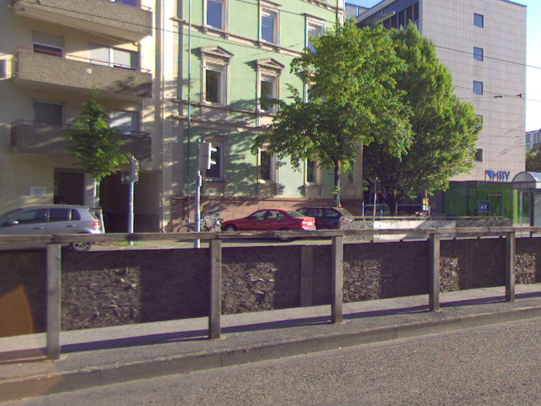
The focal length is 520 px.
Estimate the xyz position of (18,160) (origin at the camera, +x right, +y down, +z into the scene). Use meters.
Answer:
(-10.13, -1.68, 23.71)

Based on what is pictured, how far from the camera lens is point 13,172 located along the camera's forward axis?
2362cm

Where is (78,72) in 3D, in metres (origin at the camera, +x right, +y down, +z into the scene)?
(-7.81, -5.23, 23.56)

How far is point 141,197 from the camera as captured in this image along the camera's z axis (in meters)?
28.7

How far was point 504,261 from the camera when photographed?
706 centimetres

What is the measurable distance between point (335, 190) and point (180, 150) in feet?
26.8

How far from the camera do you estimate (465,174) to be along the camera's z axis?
1957 inches

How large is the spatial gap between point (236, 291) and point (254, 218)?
1823 centimetres

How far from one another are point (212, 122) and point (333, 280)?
23480 mm

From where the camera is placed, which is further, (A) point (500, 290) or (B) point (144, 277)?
(A) point (500, 290)

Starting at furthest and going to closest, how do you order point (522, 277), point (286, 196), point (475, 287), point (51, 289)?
1. point (286, 196)
2. point (475, 287)
3. point (522, 277)
4. point (51, 289)

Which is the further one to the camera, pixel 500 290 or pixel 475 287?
pixel 475 287

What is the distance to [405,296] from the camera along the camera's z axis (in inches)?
288

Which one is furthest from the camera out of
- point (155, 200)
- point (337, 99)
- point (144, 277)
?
point (155, 200)

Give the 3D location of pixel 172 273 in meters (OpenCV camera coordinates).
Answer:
(-0.94, 0.67, 5.41)

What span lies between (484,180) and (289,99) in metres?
25.1

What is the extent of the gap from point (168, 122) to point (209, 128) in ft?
7.30

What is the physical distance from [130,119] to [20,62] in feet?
17.1

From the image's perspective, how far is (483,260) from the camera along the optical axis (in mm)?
7010

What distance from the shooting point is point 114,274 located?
5.22m

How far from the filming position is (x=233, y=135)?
29.4m

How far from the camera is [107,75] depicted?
24118mm

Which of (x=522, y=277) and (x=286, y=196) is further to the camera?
(x=286, y=196)
